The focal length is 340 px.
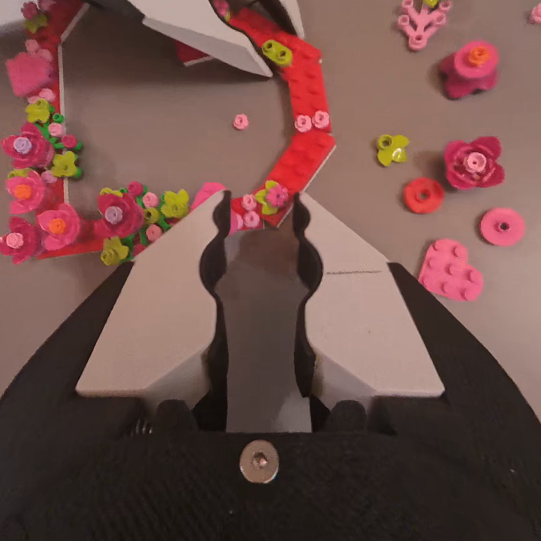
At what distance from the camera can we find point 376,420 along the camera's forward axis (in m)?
0.07

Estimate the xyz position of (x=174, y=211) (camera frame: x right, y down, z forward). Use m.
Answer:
(-0.045, -0.029, 0.156)

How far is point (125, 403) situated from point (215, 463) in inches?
0.86

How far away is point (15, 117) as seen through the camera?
0.20 metres

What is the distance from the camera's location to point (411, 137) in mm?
150

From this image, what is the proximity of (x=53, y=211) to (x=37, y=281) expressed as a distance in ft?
0.18

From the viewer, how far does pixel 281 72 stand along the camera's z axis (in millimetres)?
154

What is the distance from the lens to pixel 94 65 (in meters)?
0.18

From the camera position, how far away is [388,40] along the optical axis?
0.489 feet

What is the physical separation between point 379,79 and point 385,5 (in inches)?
1.46

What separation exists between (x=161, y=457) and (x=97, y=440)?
0.044 ft

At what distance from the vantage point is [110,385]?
2.66 inches

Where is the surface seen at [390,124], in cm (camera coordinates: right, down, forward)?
(5.6, -6.9, 15.2)

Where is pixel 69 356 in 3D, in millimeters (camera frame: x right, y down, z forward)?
(-41, 17, 72)

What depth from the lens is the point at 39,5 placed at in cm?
17.6

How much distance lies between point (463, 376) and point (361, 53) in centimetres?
15.0

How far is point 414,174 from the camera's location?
0.496 feet
